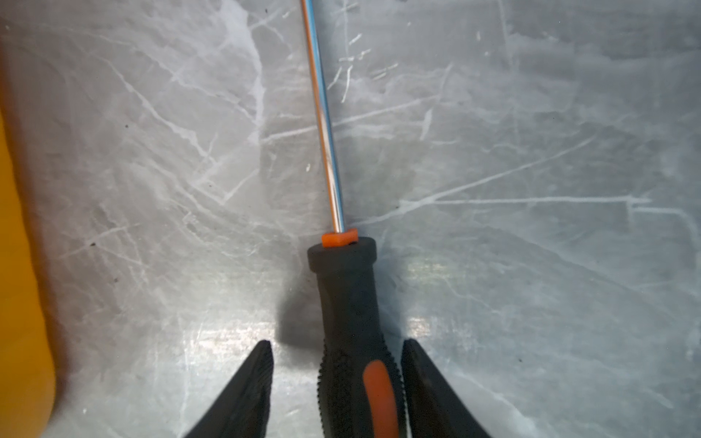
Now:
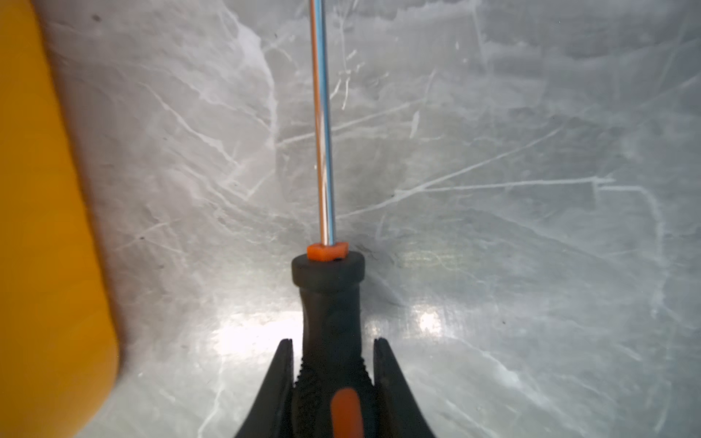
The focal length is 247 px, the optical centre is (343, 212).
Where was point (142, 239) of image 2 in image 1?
[94, 245]
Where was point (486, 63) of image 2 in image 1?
[511, 59]
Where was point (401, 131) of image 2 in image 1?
[410, 131]
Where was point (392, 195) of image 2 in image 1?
[397, 206]
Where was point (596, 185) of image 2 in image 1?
[630, 206]
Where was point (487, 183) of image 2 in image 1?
[507, 197]
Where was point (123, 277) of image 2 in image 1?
[67, 291]
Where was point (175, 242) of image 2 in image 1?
[134, 252]
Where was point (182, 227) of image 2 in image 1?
[142, 233]
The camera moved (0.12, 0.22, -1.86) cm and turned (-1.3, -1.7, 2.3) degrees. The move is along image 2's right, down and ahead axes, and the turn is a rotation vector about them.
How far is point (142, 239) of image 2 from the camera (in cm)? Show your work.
Same point in image 1: (94, 245)
Lens distortion: small
With the camera's turn undone = (94, 245) rotated by (1.3, 1.7, -2.3) degrees = (110, 248)
Parallax in x = 110 - 142 = -32 px
Pixels from centre = 110 - 343 = -233 px
Depth = (focal length * move right - pixels from centre * move ahead) / parallax = (247 * 0.12 - (-233) * (-1.86)) / (-32) = (29.64 - 433.38) / (-32) = -403.74 / (-32) = 12.6 cm
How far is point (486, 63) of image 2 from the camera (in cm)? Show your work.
Same point in image 1: (511, 59)
Lens distortion: small, but non-square pixels can throw off triangulation
Estimated depth ≈ 11.0 cm
